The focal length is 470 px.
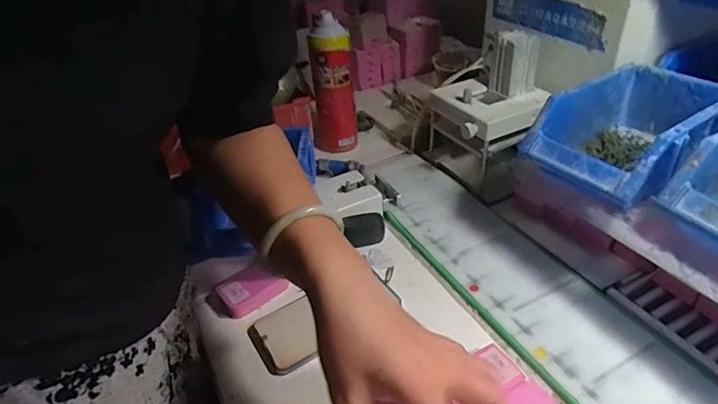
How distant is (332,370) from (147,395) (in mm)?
179

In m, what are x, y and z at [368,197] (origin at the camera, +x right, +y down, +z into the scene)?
(0.012, -0.006, 0.603)

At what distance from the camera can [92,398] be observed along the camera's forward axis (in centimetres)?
33.5

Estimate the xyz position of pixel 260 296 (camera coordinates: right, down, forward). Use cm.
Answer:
(-10.9, 10.3, 52.2)

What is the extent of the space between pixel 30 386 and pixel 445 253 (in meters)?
0.41

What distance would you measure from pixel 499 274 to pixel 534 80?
0.952 feet

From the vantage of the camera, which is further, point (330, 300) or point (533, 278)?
point (533, 278)

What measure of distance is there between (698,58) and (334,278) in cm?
58.8

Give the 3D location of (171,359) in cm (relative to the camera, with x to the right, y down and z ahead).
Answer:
(-16.4, 13.8, 41.7)

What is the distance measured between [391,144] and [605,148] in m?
0.37

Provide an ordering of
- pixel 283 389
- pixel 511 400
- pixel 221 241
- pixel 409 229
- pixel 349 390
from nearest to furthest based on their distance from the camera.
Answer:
pixel 349 390 < pixel 511 400 < pixel 283 389 < pixel 221 241 < pixel 409 229

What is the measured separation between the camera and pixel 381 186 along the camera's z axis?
0.66m

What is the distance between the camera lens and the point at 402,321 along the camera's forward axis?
30.6 centimetres

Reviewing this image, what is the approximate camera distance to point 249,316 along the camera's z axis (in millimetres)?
519

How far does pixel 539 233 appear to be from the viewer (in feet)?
1.92

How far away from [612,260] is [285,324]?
37.4 cm

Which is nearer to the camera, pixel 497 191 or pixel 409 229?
pixel 409 229

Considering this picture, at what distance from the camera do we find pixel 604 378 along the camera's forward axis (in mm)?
418

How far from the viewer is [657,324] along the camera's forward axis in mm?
469

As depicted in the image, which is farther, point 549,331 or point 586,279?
point 586,279

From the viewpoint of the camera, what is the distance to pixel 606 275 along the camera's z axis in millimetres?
526

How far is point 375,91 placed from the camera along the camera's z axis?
975mm

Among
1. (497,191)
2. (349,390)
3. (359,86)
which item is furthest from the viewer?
(359,86)
